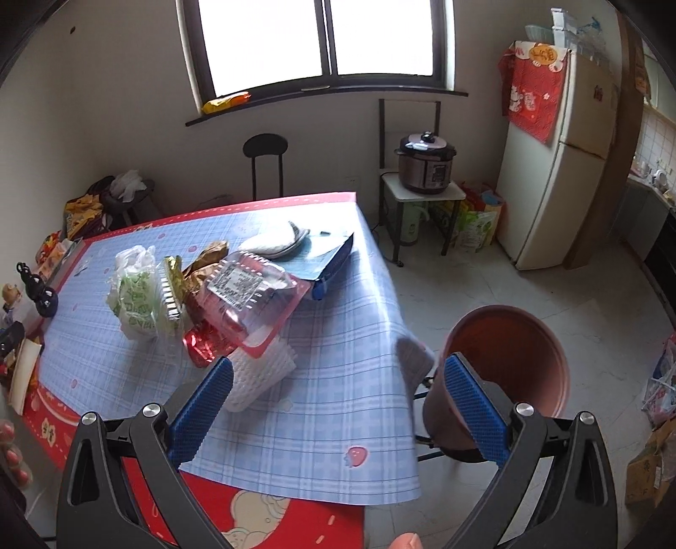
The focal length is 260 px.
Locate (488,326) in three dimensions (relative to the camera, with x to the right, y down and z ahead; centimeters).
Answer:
(28.7, 8.5, 42.7)

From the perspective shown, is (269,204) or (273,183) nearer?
(269,204)

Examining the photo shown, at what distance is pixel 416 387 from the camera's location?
1.170ft

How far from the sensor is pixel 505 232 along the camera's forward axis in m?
1.425

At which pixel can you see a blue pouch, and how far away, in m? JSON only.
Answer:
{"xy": [330, 257], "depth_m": 0.397}

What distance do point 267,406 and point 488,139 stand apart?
1.813m

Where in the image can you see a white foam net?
[257, 372]

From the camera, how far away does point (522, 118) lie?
931 mm

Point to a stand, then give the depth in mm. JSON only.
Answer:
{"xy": [420, 193], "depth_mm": 1190}

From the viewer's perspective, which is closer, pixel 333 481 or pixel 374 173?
pixel 333 481

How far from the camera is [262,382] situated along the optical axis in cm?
30.0

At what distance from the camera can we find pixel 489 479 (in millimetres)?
657

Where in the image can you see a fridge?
[557, 160]

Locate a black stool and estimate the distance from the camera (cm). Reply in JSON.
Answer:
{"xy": [265, 145], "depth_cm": 110.1}

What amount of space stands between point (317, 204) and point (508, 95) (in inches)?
55.92

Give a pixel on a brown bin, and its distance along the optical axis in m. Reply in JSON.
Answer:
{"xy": [507, 362], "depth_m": 0.447}

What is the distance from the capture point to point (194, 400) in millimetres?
75

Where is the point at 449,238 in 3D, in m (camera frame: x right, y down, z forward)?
(0.663, -0.248, 1.416)

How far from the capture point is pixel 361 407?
0.902 feet

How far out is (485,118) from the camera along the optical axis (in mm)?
1183

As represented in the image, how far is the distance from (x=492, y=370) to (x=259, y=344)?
1.595ft

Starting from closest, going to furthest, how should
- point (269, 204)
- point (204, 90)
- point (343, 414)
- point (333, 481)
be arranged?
point (333, 481), point (343, 414), point (269, 204), point (204, 90)

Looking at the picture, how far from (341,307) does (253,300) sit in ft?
0.478
